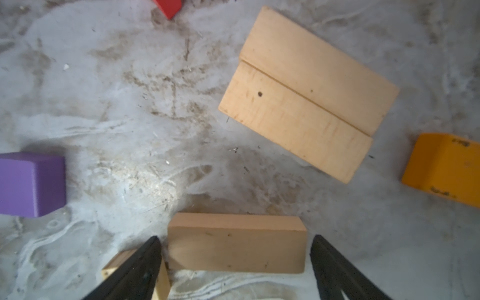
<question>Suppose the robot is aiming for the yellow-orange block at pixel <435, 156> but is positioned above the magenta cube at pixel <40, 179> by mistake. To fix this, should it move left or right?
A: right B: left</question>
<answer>A</answer>
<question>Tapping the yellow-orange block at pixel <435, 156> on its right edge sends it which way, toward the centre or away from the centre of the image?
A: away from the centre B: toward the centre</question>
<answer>B</answer>
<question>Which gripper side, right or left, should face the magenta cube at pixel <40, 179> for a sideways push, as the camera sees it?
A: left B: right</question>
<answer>A</answer>
